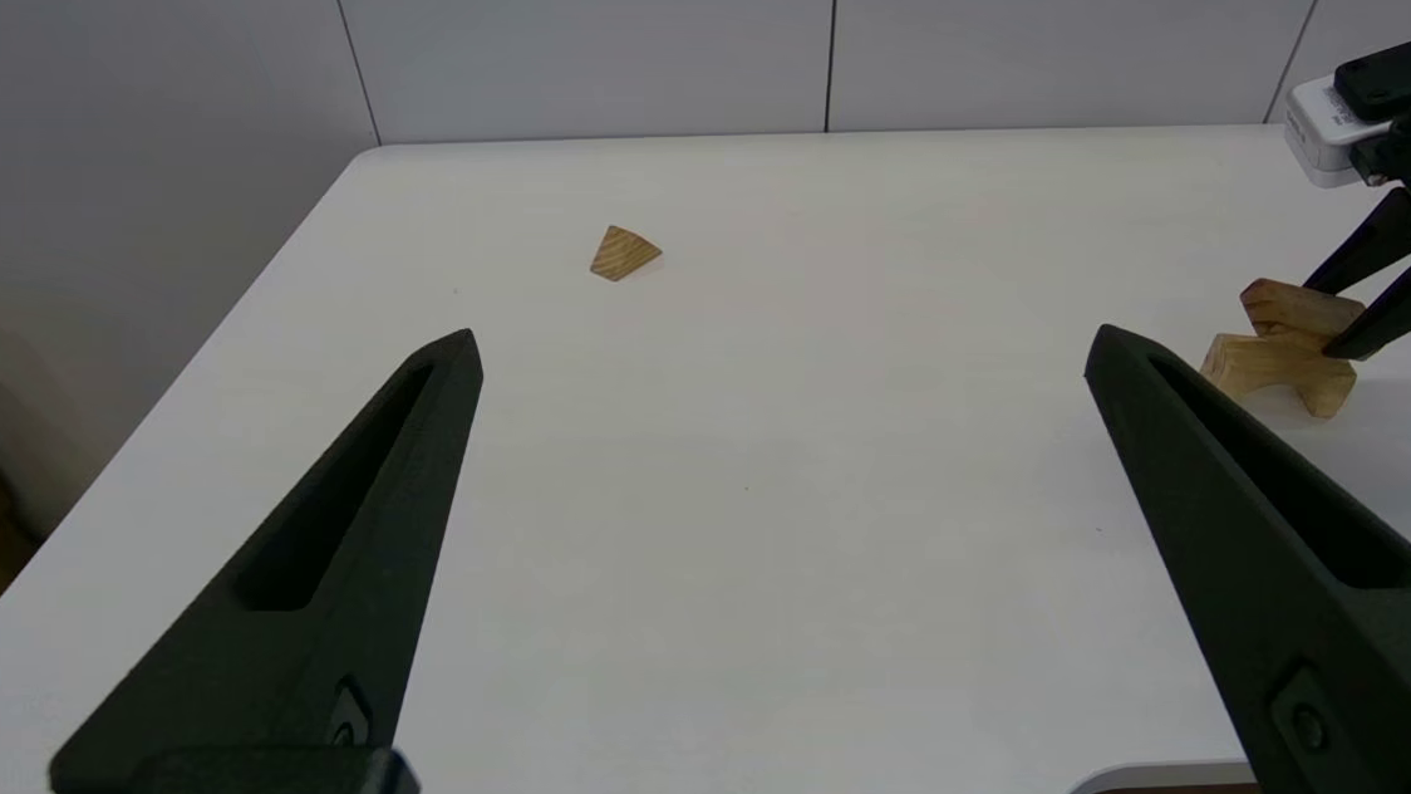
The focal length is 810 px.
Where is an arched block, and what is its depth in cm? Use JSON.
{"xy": [1268, 367], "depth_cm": 40.4}
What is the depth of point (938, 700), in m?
0.304
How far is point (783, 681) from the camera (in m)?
0.310
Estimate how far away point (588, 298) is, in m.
0.515
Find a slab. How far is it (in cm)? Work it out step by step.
Position in the image: (1293, 305)
Opposite edges: (1240, 301), (1347, 328)
Size in pixels = √((1347 − 1240)² + (328 − 301)²) = 110 px
Real size ≈ 5.0 cm
Depth = focal length × real size / size in pixels = 810 × 5.0 / 110 = 36.8 cm
